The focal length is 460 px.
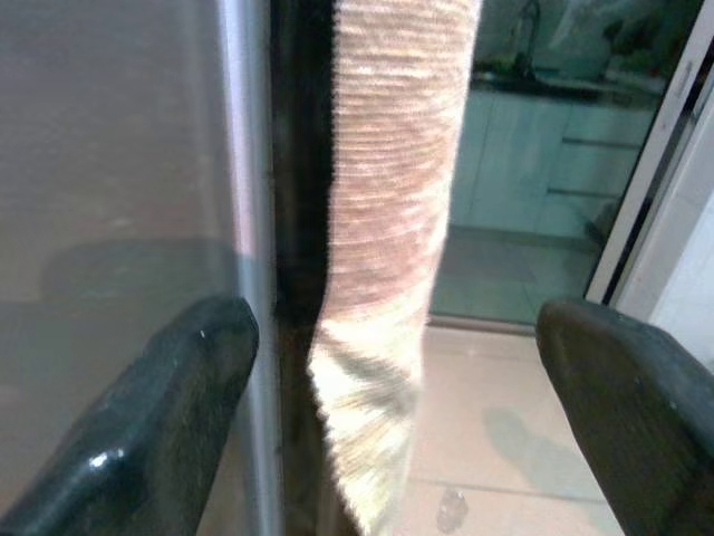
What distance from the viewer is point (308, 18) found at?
7.4 centimetres

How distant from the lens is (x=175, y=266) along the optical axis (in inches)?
3.91

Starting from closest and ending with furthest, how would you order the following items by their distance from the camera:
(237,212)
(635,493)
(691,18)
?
(635,493)
(237,212)
(691,18)

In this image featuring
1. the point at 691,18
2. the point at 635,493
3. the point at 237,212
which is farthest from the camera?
the point at 691,18

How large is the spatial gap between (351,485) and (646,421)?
6.3 cm

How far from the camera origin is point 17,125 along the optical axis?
0.079 m

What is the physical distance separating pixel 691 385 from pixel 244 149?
83 mm

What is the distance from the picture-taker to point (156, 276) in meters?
0.098

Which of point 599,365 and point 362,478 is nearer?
point 599,365

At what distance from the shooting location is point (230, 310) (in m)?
0.090

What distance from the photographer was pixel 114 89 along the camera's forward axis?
0.078m

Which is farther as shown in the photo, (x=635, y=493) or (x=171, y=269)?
(x=171, y=269)

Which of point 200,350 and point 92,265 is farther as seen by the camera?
point 92,265

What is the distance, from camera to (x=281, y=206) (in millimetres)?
93

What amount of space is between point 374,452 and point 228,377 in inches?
1.59

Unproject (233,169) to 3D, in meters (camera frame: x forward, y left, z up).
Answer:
(0.090, 0.025, 0.019)

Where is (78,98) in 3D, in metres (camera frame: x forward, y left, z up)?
(0.078, 0.049, 0.029)

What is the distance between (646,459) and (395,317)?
5.5cm

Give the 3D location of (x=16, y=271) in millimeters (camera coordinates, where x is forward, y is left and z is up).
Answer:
(97, 75, -1)

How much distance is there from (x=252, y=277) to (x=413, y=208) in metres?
0.039

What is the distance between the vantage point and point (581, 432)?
8.5cm

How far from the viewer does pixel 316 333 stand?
104 mm

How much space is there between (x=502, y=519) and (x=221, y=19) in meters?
1.080
